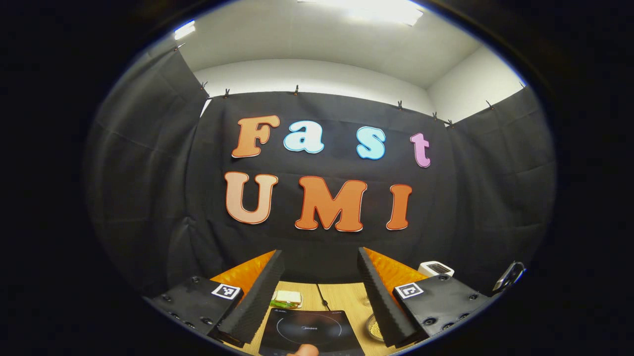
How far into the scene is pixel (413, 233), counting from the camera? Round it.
78 cm
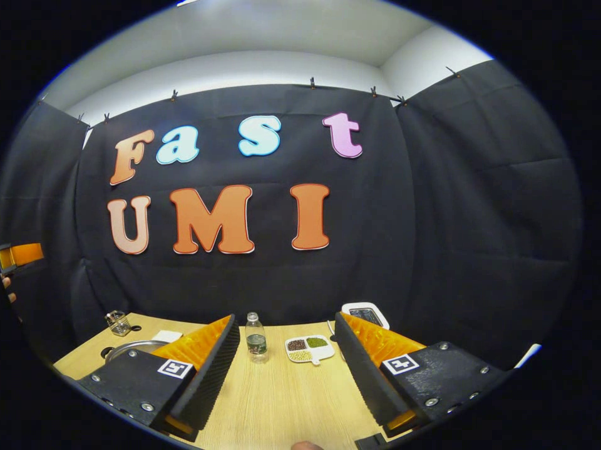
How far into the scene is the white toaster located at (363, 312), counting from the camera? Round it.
58 cm
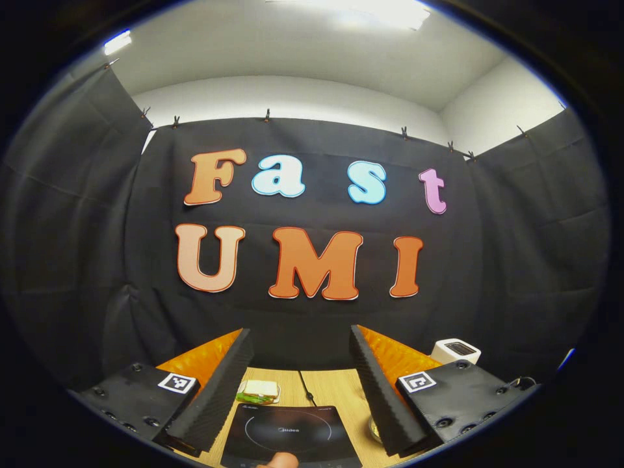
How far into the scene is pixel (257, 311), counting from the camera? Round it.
75 cm
